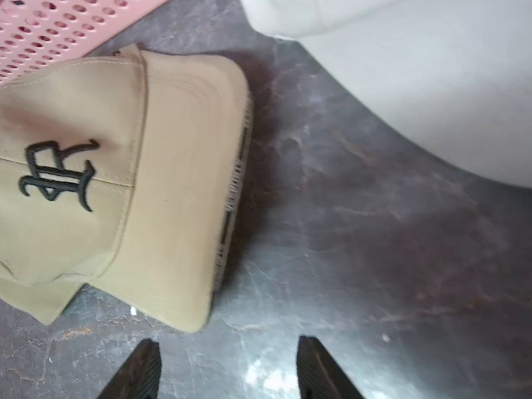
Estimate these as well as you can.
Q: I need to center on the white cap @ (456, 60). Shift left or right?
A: right
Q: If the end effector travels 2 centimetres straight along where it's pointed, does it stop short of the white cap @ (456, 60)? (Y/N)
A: Y
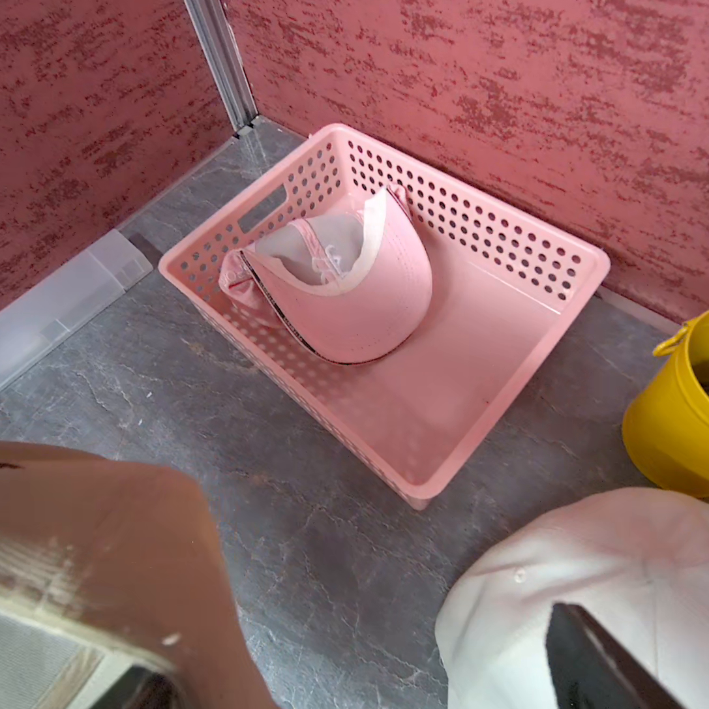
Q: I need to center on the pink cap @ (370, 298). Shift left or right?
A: left
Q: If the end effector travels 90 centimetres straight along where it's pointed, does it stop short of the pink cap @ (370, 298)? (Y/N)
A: N
